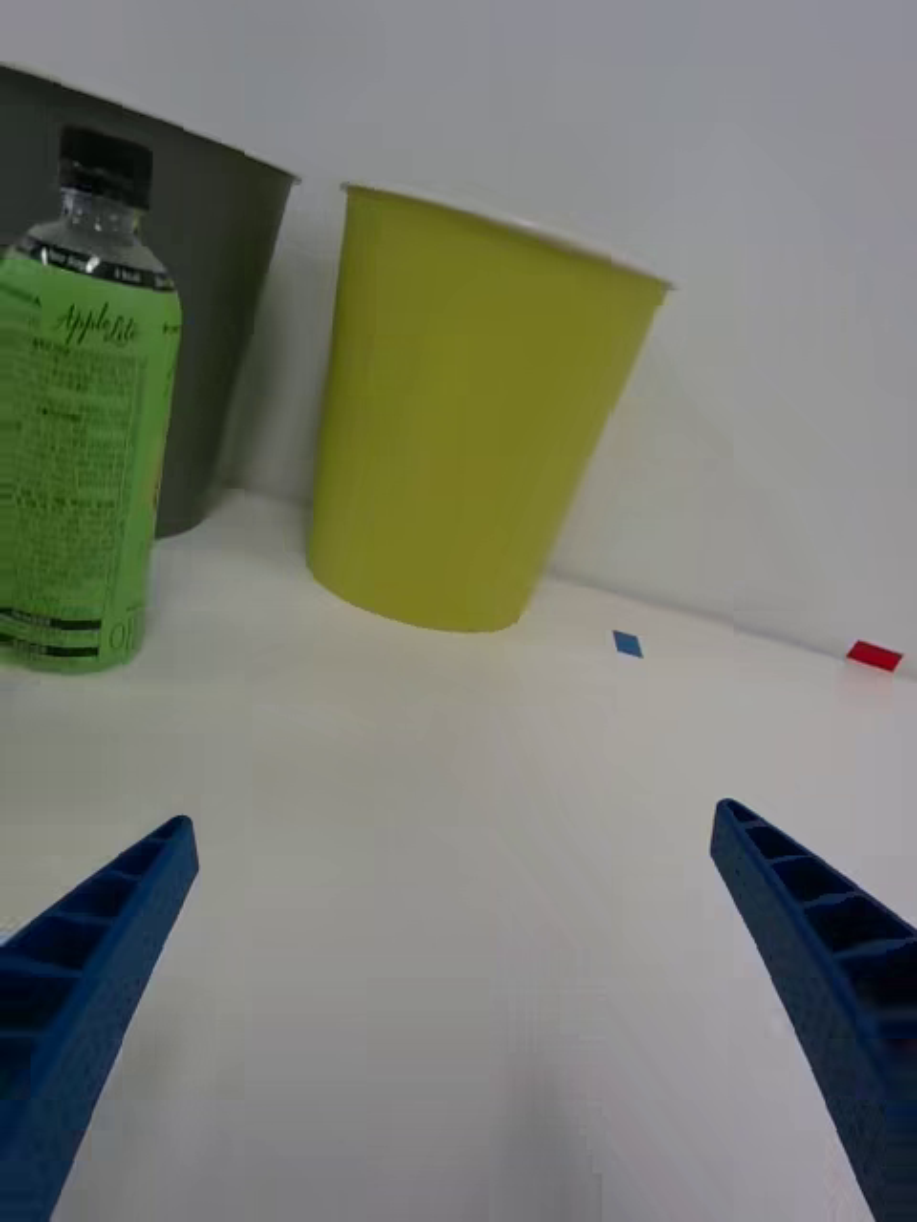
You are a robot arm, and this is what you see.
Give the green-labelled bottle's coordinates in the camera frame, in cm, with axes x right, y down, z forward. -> -13.8, -7.2, 27.2
